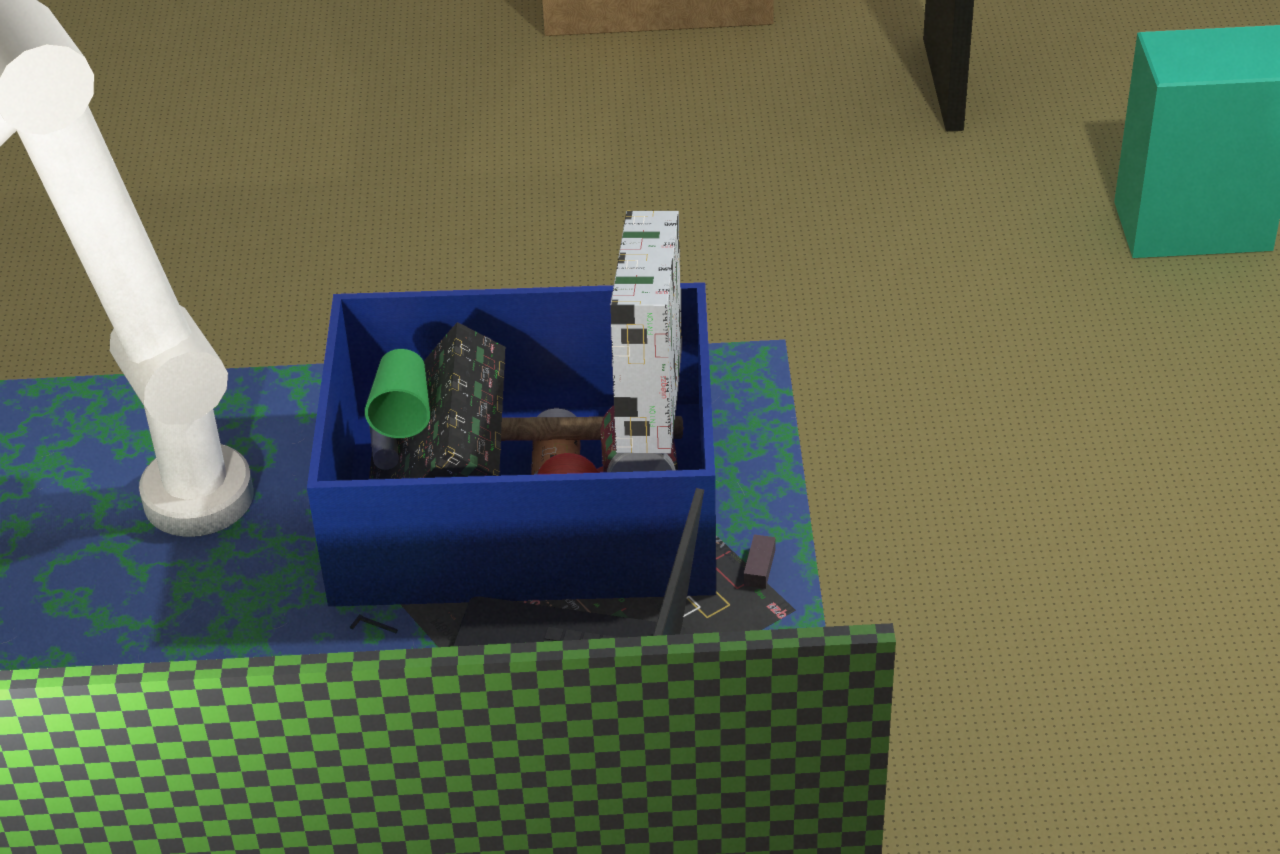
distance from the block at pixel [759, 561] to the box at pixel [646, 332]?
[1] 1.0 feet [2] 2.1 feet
1
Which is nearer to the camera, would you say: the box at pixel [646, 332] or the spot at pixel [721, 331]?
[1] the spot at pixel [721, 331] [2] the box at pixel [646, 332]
2
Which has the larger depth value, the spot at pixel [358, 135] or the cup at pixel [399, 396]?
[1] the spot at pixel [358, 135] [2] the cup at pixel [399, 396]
1
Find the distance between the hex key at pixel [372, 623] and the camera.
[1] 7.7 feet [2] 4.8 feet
1
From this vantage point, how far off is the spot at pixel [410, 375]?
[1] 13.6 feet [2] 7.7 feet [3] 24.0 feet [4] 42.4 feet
2
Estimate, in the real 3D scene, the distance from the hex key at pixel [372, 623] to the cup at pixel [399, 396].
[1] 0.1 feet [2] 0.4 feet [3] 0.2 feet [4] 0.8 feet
4
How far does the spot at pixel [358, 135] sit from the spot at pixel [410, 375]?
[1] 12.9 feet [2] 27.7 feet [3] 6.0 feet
3
